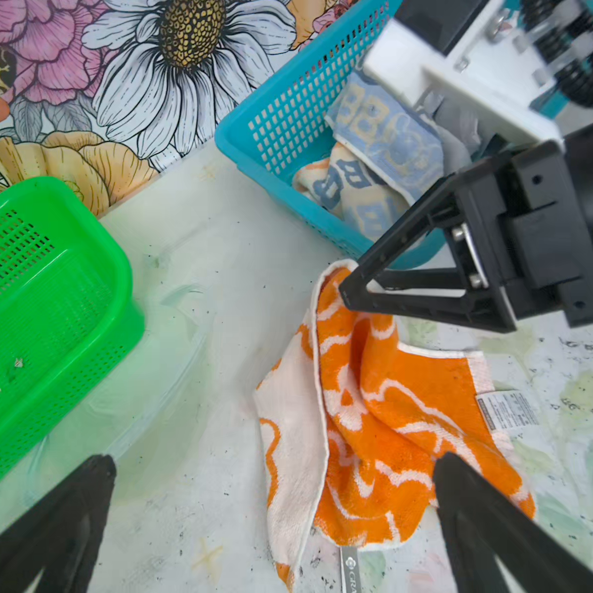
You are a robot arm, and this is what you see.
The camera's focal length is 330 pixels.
Which side of the image would the blue basket at [274, 134] move toward on its way to the care label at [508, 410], the left or the right? right
As the frame is displayed, does the blue basket at [274, 134] sit down or up from the care label? up
depth relative to the camera, the blue basket at [274, 134] vs the orange-flowered towel at [366, 404]: farther or closer? farther
To bring the orange-flowered towel at [366, 404] over to the blue basket at [274, 134], does the robot need to move it down or up in the image? up
To reach the orange-flowered towel at [366, 404], which way would the care label need to slide across the image, right or left? left
